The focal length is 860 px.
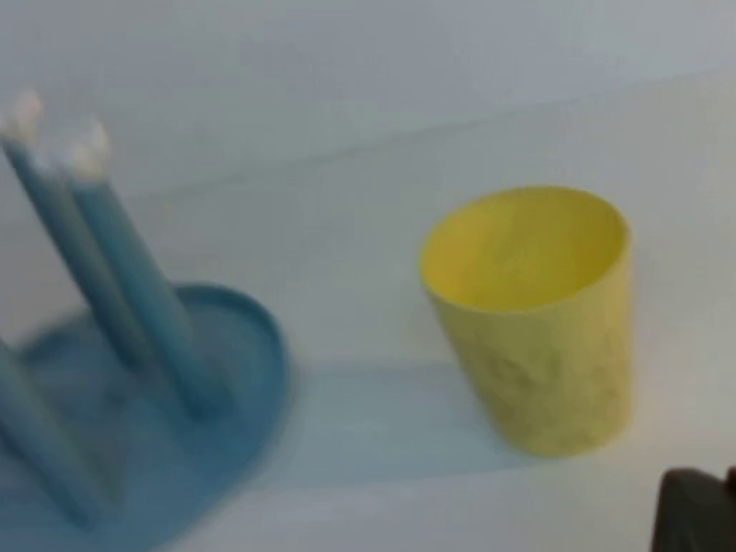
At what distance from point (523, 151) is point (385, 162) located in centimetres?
8.9

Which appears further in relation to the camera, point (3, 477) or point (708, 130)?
point (708, 130)

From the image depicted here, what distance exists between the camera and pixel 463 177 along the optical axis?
20.81 inches

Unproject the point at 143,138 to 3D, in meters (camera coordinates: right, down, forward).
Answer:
(-0.150, -0.092, 0.584)

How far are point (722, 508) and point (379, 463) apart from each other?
27.1cm

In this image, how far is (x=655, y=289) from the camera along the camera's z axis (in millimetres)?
408

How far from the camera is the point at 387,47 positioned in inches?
21.70

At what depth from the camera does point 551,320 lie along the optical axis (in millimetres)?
284

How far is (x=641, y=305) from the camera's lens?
0.402 meters

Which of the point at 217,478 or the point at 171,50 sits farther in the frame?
the point at 171,50

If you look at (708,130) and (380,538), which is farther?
(708,130)

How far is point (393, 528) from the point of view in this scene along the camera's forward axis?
337 millimetres

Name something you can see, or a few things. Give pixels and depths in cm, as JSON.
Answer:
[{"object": "yellow cup", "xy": [535, 316], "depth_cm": 28.2}]

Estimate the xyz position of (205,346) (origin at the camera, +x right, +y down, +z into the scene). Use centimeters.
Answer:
(-8.5, 3.7, 45.0)

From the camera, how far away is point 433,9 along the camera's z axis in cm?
53.7

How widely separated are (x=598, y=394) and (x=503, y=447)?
0.053 m

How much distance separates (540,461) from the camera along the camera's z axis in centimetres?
34.4

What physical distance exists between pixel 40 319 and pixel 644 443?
344mm
